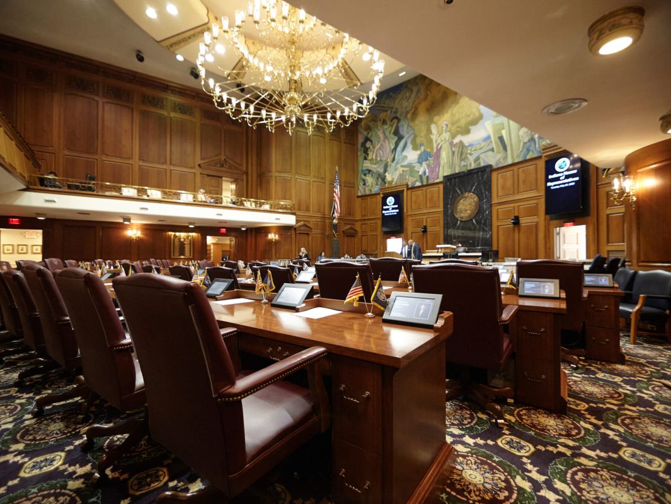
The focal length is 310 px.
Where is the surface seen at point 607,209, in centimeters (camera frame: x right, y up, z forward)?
(699, 110, 808)

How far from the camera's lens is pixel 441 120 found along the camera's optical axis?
43.4 ft

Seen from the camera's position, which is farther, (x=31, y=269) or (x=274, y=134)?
(x=274, y=134)

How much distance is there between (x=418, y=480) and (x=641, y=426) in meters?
1.90

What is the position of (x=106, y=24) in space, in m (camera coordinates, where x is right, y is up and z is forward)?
(-7.64, 7.56, 10.05)

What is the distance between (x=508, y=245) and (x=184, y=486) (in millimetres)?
11477

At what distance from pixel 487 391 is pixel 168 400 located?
89.6 inches

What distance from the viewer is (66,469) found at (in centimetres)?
172

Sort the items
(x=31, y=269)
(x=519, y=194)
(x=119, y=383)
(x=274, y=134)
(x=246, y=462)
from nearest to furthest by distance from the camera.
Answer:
(x=246, y=462) < (x=119, y=383) < (x=31, y=269) < (x=519, y=194) < (x=274, y=134)

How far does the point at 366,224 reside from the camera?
1634cm

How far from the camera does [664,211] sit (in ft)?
14.4

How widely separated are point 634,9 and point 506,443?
295 cm

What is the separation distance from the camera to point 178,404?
1147 millimetres

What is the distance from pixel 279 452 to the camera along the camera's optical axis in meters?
1.19

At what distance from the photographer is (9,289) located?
9.93 ft

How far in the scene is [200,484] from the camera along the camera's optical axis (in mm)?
1625

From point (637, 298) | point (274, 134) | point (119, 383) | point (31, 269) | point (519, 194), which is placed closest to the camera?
point (119, 383)

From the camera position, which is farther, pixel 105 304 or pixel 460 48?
pixel 460 48

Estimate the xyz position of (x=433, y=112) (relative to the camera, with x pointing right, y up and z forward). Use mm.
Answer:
(4281, 6097, 13534)

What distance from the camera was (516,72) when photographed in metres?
2.76

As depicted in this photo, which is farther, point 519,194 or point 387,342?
point 519,194

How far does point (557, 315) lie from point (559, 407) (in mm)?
706

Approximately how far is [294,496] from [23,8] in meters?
15.1
